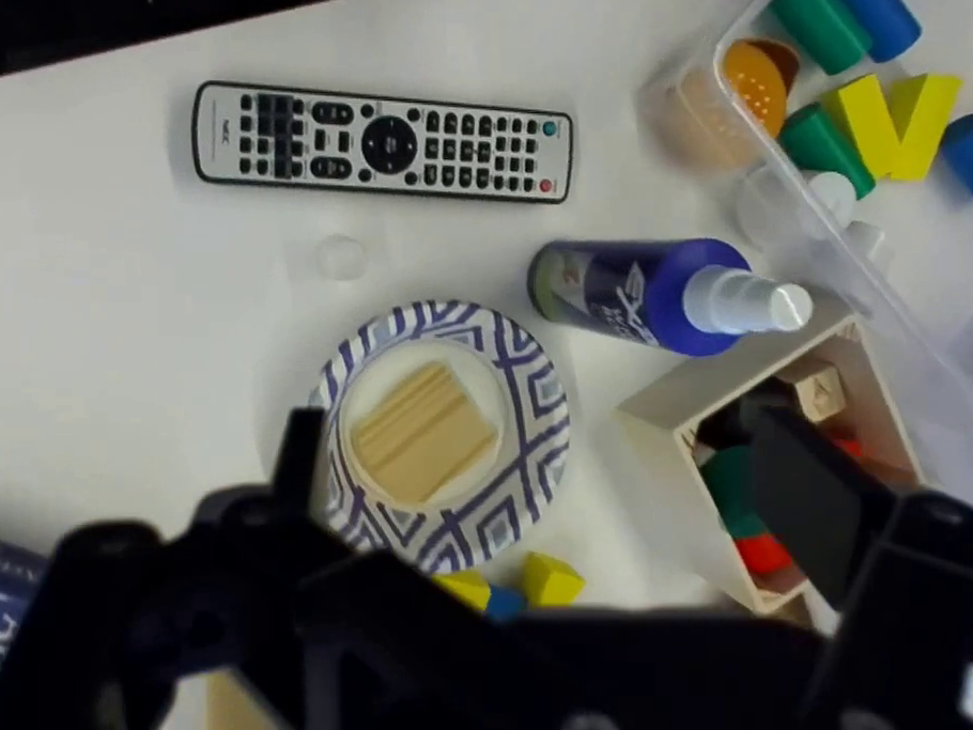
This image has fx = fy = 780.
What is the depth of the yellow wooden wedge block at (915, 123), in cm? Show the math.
Real span: about 3.5 cm
Endpoints: (892, 116), (943, 133)
Span in the image = sqrt((943 - 892)^2 + (133 - 116)^2) = 54 px
Depth = focal length * real span / span in the image = 780 * 3.5 / 54 = 50.6 cm
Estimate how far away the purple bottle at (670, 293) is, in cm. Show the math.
Real span: about 4.7 cm
Endpoints: (670, 242), (670, 350)
Span in the image = 350 - 242 = 108 px
Depth = focal length * real span / span in the image = 780 * 4.7 / 108 = 33.9 cm
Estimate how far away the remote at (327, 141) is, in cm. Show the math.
Real span: about 20.9 cm
Endpoints: (192, 130), (571, 163)
Span in the image = sqrt((571 - 192)^2 + (163 - 130)^2) = 380 px
Depth = focal length * real span / span in the image = 780 * 20.9 / 380 = 42.9 cm
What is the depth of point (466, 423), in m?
0.46
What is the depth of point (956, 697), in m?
0.07
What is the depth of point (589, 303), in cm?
39.0
